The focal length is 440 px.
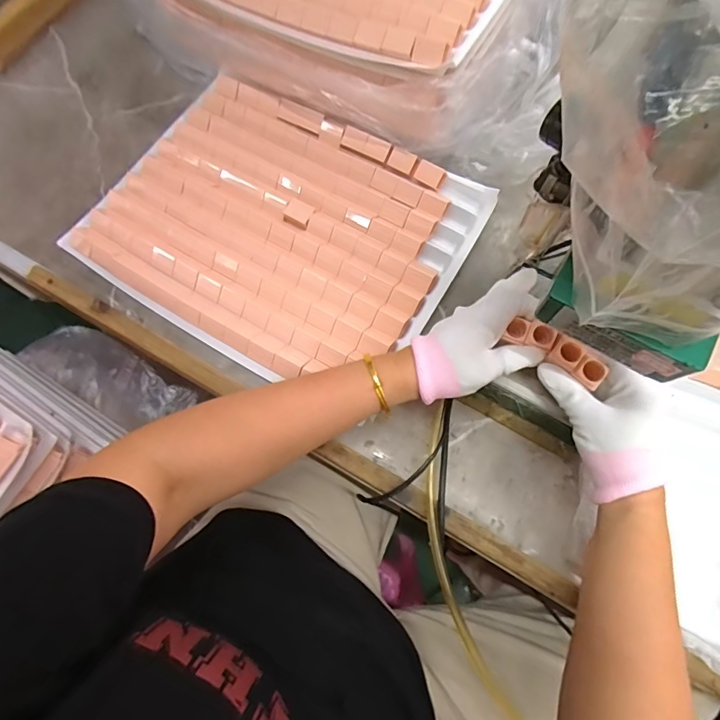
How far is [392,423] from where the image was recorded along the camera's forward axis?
1.429 feet

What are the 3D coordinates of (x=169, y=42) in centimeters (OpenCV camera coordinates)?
(-24.7, -41.4, 57.6)

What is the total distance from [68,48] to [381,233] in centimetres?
52.5

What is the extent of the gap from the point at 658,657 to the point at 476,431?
20.8 cm

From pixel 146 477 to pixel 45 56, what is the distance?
2.060 ft

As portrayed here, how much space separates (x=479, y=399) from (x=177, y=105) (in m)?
0.533

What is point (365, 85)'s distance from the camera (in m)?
0.448

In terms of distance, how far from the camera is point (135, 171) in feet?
1.732

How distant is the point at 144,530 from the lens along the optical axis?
26.5cm

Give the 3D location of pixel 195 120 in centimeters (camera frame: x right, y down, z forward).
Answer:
(-20.0, -29.3, 54.1)

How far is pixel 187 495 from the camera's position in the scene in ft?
1.026

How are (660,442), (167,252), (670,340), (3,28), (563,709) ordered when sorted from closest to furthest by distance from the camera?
(670,340) → (563,709) → (660,442) → (167,252) → (3,28)

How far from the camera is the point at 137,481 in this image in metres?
0.290

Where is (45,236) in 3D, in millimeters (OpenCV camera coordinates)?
(-380, -148, 534)

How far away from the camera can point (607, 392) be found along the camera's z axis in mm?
349

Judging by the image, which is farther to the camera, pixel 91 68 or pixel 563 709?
pixel 91 68

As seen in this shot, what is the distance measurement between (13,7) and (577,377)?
82.3 cm

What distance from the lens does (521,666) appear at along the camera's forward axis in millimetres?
450

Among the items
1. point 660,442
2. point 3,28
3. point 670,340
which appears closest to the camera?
point 670,340

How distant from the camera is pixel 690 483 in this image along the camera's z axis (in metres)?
0.424

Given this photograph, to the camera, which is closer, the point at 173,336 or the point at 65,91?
the point at 173,336

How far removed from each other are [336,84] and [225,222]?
18.6cm

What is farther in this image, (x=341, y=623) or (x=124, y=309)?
(x=124, y=309)
